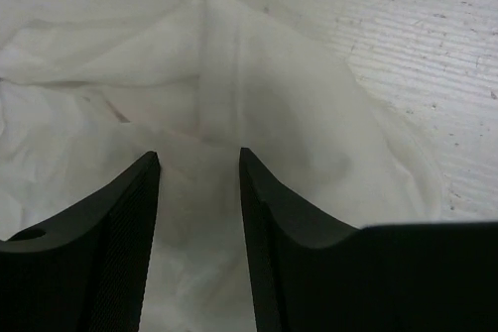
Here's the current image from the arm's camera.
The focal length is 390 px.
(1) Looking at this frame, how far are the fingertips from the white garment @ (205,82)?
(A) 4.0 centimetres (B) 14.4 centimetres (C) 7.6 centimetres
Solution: (A)
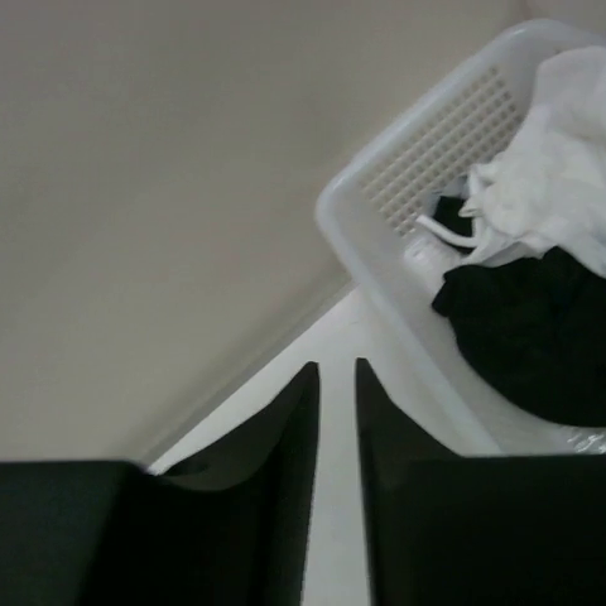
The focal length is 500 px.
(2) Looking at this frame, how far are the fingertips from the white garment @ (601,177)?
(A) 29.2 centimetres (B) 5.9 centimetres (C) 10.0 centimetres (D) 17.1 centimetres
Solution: (A)
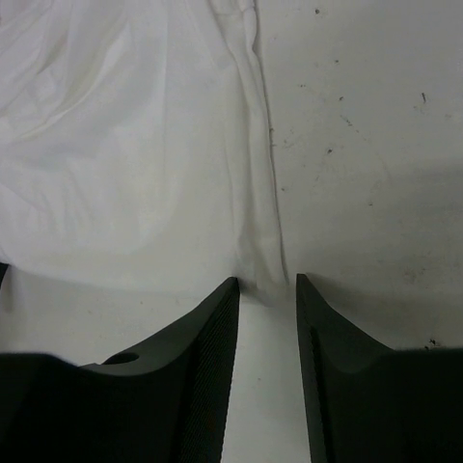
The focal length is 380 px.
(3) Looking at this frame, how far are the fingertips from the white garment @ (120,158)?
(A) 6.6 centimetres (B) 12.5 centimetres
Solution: (B)
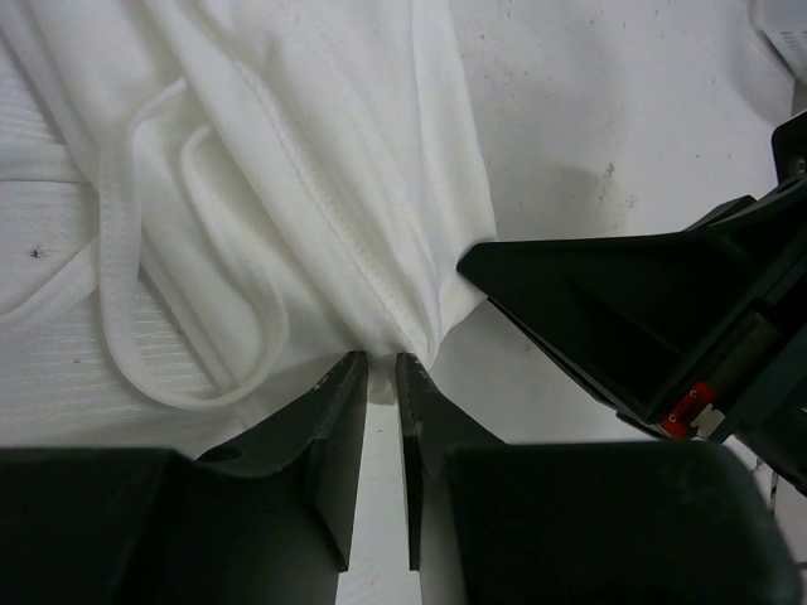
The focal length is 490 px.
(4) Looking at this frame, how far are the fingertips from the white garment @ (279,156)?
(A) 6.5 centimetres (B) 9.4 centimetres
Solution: (A)
